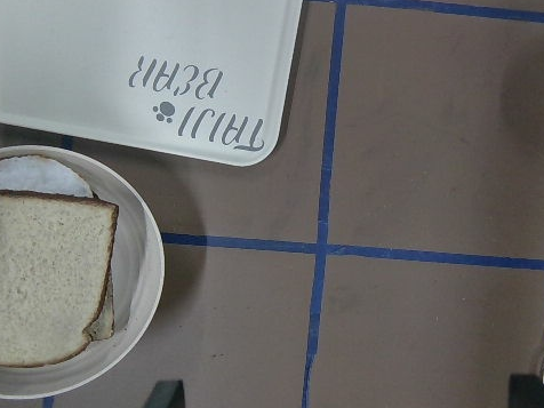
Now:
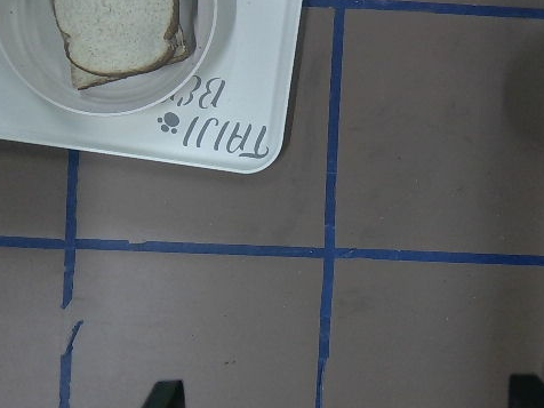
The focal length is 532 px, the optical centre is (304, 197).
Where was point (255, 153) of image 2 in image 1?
[250, 146]
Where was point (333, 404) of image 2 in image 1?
[319, 400]
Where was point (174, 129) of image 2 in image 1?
[169, 119]
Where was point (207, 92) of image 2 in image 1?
[204, 82]
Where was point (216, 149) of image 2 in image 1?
[211, 140]
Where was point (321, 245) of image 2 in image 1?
[314, 240]
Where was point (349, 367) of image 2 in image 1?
[336, 364]
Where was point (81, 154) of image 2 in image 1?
[74, 140]
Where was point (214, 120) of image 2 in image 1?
[210, 111]
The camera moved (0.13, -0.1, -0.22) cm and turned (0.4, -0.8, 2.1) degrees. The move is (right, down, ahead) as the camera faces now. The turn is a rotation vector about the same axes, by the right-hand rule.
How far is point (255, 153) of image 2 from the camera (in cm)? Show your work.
In image 1: (250, 146)
Lens distortion: small
Corrected for the turn = (250, 146) rotated by (-0.4, 0.8, -2.1) degrees = (256, 152)
Parallax in x = 256 - 255 = 1 px, too small to triangulate
Estimated depth ≈ 50.0 cm
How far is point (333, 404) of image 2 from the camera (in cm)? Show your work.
In image 1: (319, 400)
Lens distortion: small
Corrected for the turn = (319, 400) rotated by (-0.4, 0.8, -2.1) degrees = (334, 404)
Parallax in x = 334 - 333 = 1 px, too small to triangulate
Estimated depth ≈ 51.1 cm
